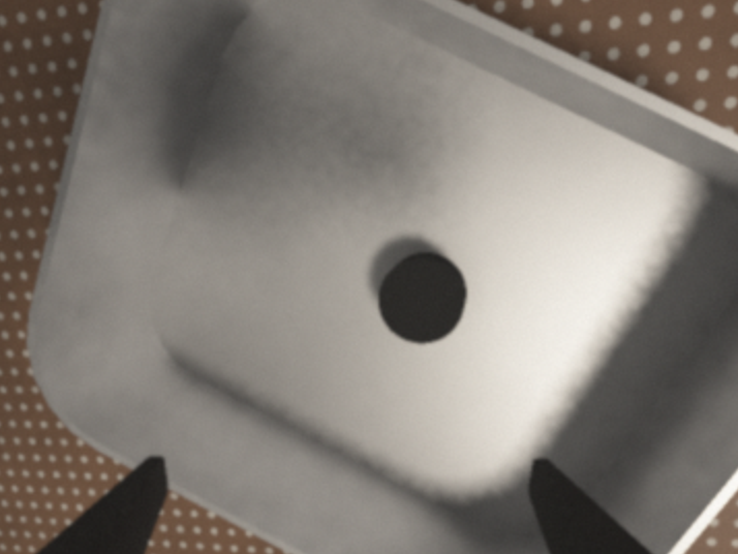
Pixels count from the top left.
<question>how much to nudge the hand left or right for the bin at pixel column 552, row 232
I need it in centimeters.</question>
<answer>8.7 centimeters to the right.</answer>
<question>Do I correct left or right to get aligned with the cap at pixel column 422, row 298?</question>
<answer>Right.</answer>
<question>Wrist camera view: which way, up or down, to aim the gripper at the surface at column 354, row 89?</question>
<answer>Up.</answer>
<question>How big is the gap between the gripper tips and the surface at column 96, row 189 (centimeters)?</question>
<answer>16.1 centimeters.</answer>
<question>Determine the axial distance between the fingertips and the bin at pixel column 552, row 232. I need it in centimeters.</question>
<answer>14.5 centimeters.</answer>
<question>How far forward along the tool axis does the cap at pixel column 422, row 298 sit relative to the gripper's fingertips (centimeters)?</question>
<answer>13.4 centimeters.</answer>
